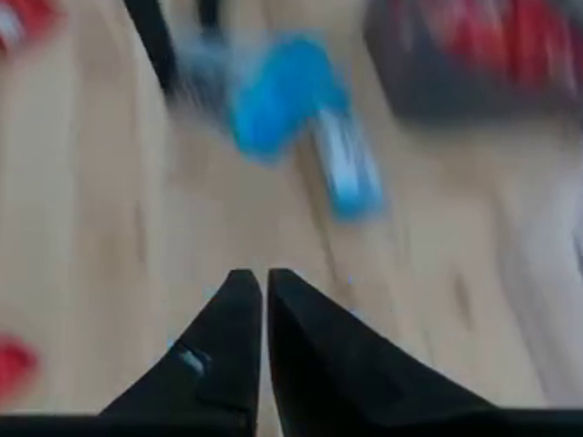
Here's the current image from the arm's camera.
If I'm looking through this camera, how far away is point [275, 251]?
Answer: Approx. 327 millimetres.
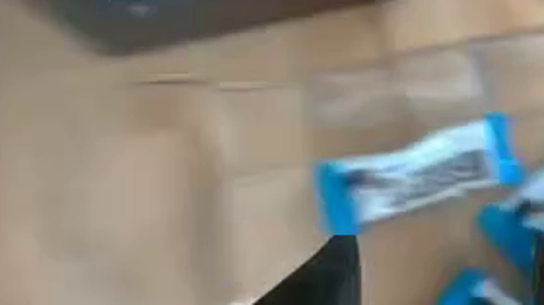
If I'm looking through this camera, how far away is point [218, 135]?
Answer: Approx. 312 millimetres.
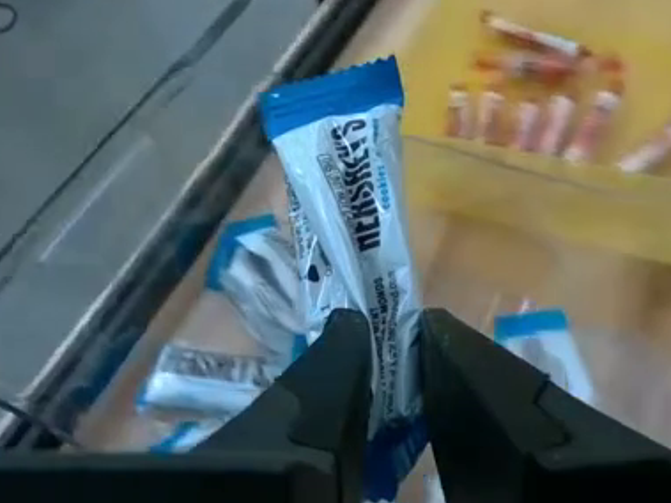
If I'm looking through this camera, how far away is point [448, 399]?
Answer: Approx. 85 millimetres.
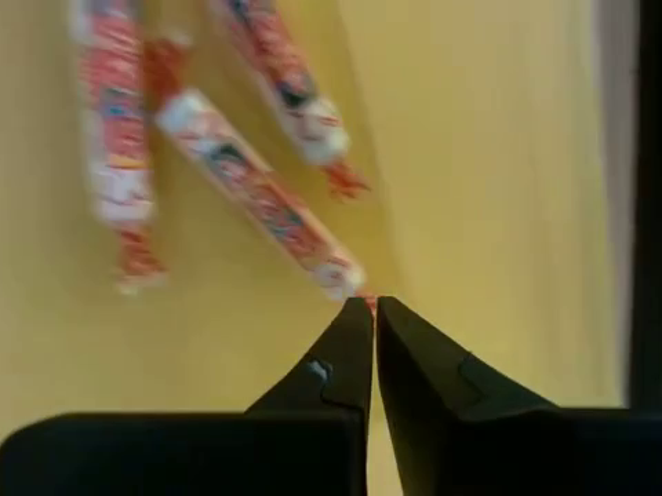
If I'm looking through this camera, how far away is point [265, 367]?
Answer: Approx. 135 millimetres.
